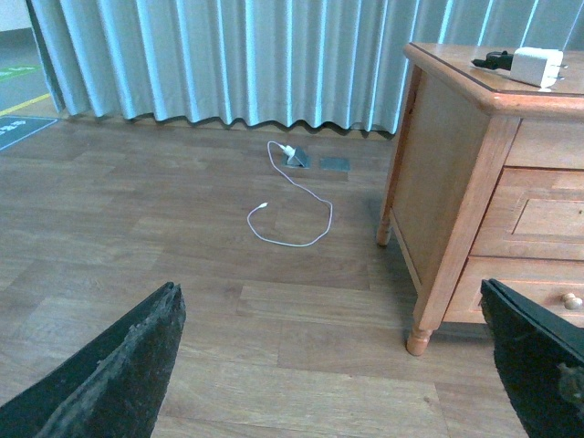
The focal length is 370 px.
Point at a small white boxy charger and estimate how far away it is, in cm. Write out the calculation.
Pixel: (536, 67)
Endpoints: (533, 84), (539, 48)
Span in pixels = √((539 − 533)² + (84 − 48)²) = 36 px
Physical span ≈ 4.1 cm
Depth = focal length × physical span / span in pixels = 370 × 4.1 / 36 = 42.1 cm
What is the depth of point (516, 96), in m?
0.413
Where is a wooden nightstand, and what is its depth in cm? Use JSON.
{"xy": [484, 203], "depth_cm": 50.3}
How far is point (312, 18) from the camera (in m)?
1.513
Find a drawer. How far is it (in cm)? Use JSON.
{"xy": [534, 218], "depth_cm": 52.0}
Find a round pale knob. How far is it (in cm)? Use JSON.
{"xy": [572, 303], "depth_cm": 59.2}
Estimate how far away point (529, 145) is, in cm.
45.5
